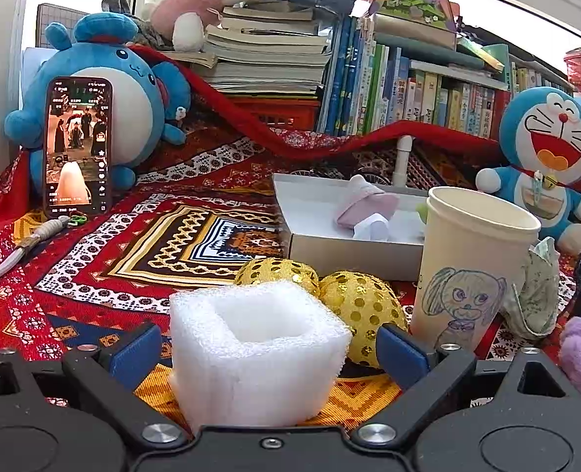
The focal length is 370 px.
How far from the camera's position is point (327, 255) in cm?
28.4

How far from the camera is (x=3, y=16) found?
27.3 cm

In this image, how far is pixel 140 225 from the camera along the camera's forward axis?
0.34m

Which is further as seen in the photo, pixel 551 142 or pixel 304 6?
pixel 304 6

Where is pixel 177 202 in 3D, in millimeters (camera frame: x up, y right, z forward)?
(41, -137, 431)

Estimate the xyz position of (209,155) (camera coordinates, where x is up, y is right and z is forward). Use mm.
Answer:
(126, -126, 558)

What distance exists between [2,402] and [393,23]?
0.70 m

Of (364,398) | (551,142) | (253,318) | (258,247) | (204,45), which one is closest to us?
(253,318)

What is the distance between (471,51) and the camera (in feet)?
1.82

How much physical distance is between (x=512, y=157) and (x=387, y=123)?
22.5 centimetres

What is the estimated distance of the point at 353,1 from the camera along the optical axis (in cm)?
46.5

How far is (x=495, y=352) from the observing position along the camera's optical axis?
0.22 m

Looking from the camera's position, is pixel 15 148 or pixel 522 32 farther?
pixel 522 32

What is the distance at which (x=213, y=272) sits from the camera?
0.28 metres

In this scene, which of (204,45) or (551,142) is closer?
(551,142)

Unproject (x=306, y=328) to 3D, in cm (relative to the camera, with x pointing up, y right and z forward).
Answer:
(-3.5, 0.6, 13.5)

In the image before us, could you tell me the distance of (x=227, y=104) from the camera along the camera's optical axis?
50.1 cm

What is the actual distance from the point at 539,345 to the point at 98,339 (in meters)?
0.30

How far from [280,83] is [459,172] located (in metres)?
0.34

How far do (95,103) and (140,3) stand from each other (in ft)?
1.55

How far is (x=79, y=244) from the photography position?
286 mm

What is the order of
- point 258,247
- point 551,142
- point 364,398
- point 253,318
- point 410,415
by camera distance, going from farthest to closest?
point 551,142 → point 258,247 → point 364,398 → point 253,318 → point 410,415

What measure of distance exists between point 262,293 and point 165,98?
0.44 m
